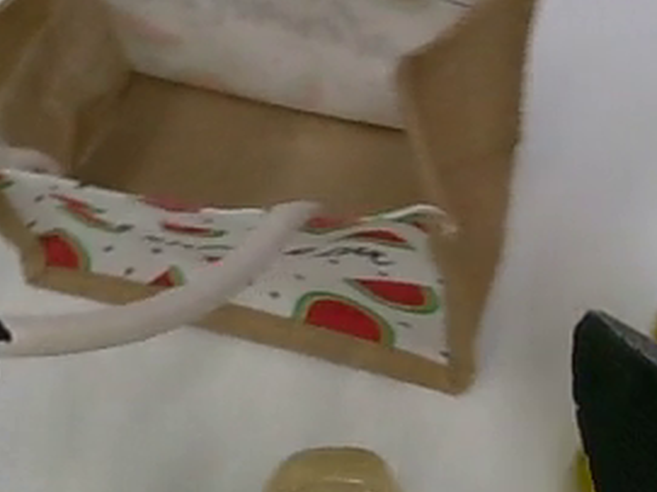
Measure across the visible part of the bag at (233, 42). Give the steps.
Physical size ≈ 21.8 cm
Opposite edges: (7, 0), (519, 97)
Apparent size = √((519 − 7)² + (97 − 0)²) = 521 px
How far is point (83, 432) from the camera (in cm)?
43.6
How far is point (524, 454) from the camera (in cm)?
41.0
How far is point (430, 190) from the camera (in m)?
0.31
